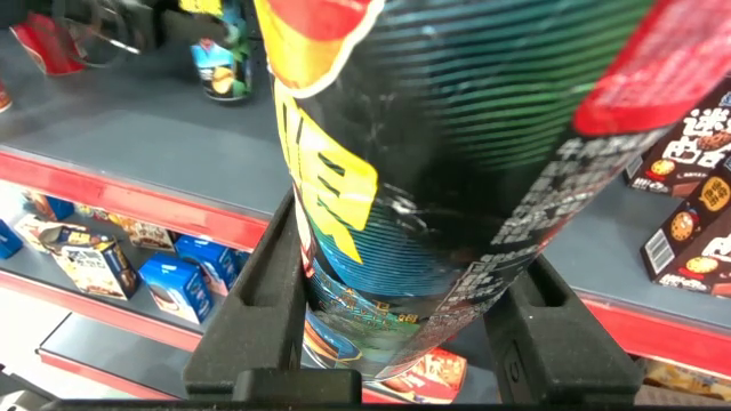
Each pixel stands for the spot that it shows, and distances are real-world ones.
The spot at (684,144) and the spot at (674,324) are 7 inches apart.
Straight-line distance, the spot at (672,293) to the spot at (209,113): 24 inches.
The segment joining the spot at (170,274) and the spot at (701,115) has a length of 30 inches.
